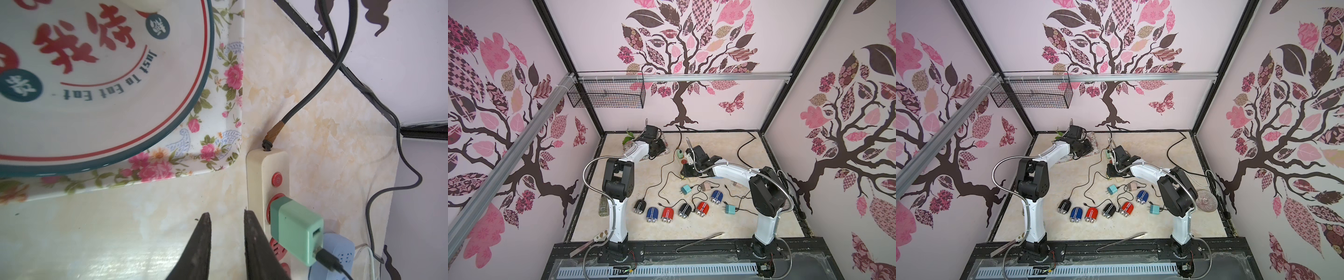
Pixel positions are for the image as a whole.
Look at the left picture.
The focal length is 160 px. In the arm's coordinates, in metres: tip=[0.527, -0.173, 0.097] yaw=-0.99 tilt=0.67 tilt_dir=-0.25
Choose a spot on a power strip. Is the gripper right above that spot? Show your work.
Power strip: pixel (260, 184)
Going straight down, the gripper lands at: (186, 184)
Gap right in the picture ≈ 0.079 m
Gap up in the picture ≈ -0.007 m
Picture right, in the arm's axes = (cos(yaw), sin(yaw)) = (cos(-0.99), sin(-0.99)) = (0.549, -0.836)
Picture up, in the arm's axes = (-sin(yaw), cos(yaw)) = (0.836, 0.549)
Move = gap right · picture right + gap up · picture up = 0.079 · (0.549, -0.836) + (-0.007) · (0.836, 0.549) = (0.038, -0.070) m
New position = tip + move = (0.527, -0.173) + (0.038, -0.070) = (0.565, -0.243) m
Length of the move = √(0.038² + (-0.070)²) = 0.080 m
Lined up (within 0.02 m)? 0.080 ≥ 0.02, so no
